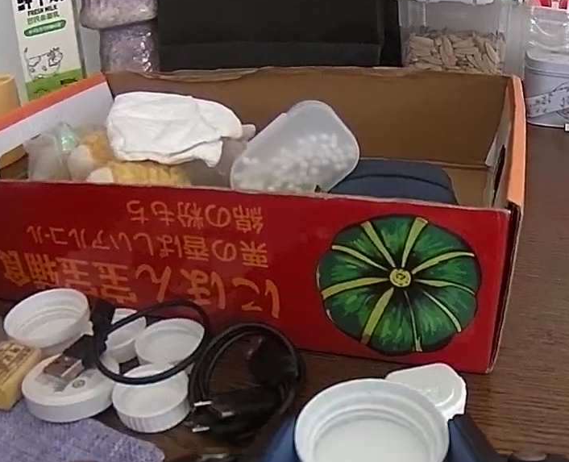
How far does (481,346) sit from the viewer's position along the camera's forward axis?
209 mm

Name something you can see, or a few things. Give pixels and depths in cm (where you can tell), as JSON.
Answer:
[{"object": "box", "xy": [210, 262], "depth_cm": 23.2}, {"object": "yellow block", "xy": [2, 372], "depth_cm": 21.6}, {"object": "black cable", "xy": [242, 375]}, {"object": "white bottle cap", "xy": [371, 451], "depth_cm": 12.6}]

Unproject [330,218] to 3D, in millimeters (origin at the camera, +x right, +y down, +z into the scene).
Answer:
(16, -4, 205)

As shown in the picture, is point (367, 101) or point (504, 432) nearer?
point (504, 432)

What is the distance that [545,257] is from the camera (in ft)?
0.964

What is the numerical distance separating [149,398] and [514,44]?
0.501 meters

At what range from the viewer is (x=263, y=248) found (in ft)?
0.722

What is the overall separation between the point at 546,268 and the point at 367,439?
19.3cm

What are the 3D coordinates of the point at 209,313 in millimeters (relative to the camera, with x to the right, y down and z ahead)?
(-31, 33, 246)

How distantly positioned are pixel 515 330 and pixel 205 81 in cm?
30.4

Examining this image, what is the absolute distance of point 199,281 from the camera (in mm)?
239

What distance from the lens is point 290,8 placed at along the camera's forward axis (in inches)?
22.69

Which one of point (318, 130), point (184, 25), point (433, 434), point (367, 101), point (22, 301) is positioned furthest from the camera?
point (184, 25)

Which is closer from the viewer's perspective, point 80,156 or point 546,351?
point 546,351

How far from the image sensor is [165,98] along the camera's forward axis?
1.213 feet

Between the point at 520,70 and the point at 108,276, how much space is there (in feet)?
1.516

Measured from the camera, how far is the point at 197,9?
2.027ft

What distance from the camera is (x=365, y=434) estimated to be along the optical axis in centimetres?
13.0
